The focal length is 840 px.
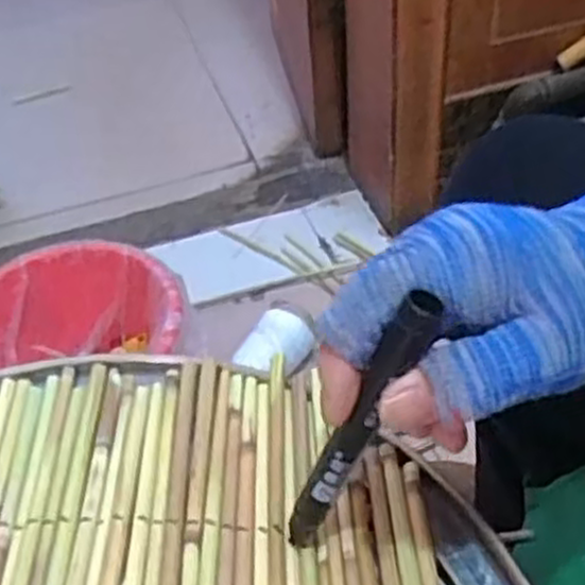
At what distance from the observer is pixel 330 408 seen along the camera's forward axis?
0.901ft

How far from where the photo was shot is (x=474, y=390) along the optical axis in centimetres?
25.8

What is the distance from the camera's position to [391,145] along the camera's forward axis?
1052 mm

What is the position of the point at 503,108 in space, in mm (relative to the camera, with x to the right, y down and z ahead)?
(256, -223, 1007)

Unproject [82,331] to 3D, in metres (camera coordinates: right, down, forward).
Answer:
(-0.229, 0.043, 0.926)

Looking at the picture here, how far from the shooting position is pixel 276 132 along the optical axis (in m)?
1.32

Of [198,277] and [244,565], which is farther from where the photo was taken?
[198,277]

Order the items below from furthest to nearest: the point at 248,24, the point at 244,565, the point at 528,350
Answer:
the point at 248,24 > the point at 244,565 > the point at 528,350

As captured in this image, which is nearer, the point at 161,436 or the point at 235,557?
the point at 235,557

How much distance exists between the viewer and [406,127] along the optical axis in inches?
40.56

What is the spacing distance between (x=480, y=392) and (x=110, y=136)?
1353 mm

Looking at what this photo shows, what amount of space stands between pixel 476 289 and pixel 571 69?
84.6cm

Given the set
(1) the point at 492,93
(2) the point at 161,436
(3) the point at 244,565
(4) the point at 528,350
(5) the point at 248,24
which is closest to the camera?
(4) the point at 528,350

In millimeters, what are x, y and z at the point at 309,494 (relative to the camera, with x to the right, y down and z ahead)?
(6, 73, 305)

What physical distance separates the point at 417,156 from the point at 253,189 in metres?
0.28

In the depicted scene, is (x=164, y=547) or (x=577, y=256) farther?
(x=164, y=547)

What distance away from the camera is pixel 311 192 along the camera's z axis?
1211 millimetres

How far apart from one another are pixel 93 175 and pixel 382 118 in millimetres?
631

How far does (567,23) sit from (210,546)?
0.87 metres

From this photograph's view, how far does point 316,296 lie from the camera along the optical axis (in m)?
1.07

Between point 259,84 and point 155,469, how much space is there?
3.661 feet

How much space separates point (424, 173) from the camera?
3.517ft

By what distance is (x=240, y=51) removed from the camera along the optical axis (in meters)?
1.46
